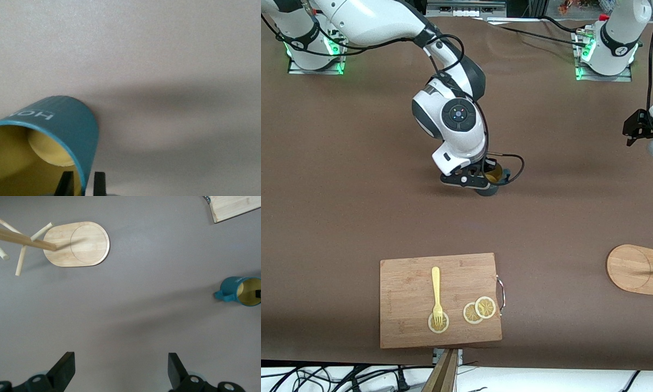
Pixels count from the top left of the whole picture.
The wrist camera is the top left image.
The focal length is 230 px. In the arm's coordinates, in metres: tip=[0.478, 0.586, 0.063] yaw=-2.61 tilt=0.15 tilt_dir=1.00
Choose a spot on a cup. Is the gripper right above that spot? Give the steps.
Cup: at (60, 128)
Spot straight below the gripper: (84, 185)
Gap right in the picture: about -0.013 m
Gap up in the picture: about 0.046 m
Picture right, in the arm's axes = (cos(yaw), sin(yaw)) = (cos(-2.61), sin(-2.61)) = (-0.862, -0.507)
Picture up, in the arm's axes = (-sin(yaw), cos(yaw)) = (0.507, -0.862)
Move = gap right * picture right + gap up * picture up = -0.013 * (-0.862, -0.507) + 0.046 * (0.507, -0.862) = (0.035, -0.033) m
Goal = tip + move = (0.478, 0.586) + (0.035, -0.033) = (0.513, 0.553) m
Length of the move = sqrt(0.035^2 + (-0.033)^2) = 0.048 m
Lined up (within 0.02 m)? 0.048 >= 0.02, so no
